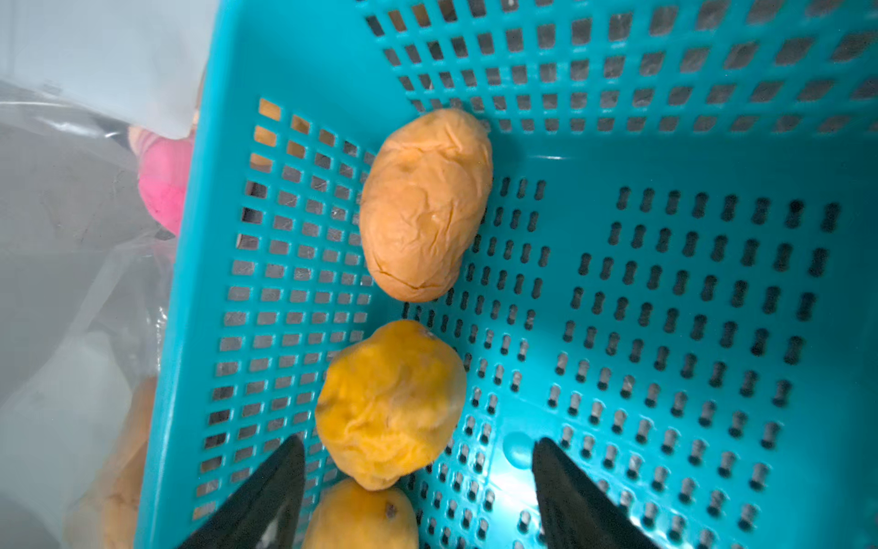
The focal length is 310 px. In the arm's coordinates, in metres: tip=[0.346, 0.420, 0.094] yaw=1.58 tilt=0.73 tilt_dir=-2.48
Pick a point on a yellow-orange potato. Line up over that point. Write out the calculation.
Yellow-orange potato: pixel (389, 403)
Where the gripper would land: (494, 392)
Error right in the image ≈ -0.029 m
Error up in the image ≈ 0.003 m
Image right, in the arm's axes = (cos(yaw), sin(yaw)) = (cos(1.58), sin(1.58)) = (-0.009, 1.000)
Image up, in the arm's axes = (-sin(yaw), cos(yaw)) = (-1.000, -0.009)
Move = error right × image right + error up × image up = -0.029 × (-0.009, 1.000) + 0.003 × (-1.000, -0.009) = (-0.003, -0.029) m
New position = tip + move = (0.346, 0.420) + (-0.003, -0.029) = (0.343, 0.391) m
Length of the move = √((-0.003)² + (-0.029)²) = 0.029 m
Lined up before the move (within 0.02 m)? 0.029 ≥ 0.02, so no
